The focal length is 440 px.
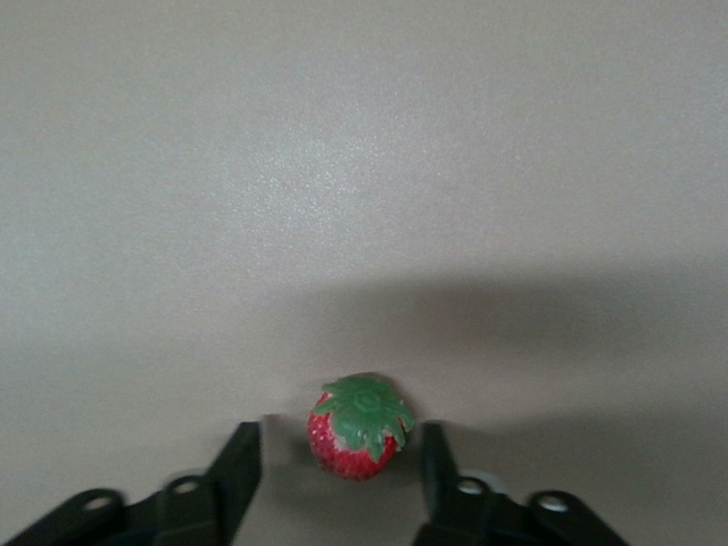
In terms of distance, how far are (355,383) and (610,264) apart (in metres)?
0.090

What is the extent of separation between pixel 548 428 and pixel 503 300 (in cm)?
4.6

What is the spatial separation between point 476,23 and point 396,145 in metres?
0.045

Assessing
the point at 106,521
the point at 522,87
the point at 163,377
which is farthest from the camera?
the point at 163,377

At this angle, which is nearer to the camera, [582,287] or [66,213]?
[582,287]

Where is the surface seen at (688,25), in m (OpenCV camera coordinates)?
(0.096, -0.076, 0.131)

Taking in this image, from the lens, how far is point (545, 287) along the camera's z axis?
0.143m

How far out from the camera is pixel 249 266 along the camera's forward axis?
15.5 cm

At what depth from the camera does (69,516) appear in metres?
0.100

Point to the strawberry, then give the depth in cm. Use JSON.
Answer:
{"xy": [361, 427], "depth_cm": 13.5}

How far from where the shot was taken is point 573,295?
14.2 centimetres

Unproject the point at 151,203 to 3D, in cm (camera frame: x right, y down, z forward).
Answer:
(-7.8, -2.7, 15.8)

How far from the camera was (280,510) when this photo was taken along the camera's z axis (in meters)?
0.160

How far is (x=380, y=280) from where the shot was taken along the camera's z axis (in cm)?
15.0

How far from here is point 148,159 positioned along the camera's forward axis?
0.516ft

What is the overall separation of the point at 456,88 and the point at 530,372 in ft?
0.315

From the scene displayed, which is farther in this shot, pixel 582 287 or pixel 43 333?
pixel 43 333

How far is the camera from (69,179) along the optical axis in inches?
6.37
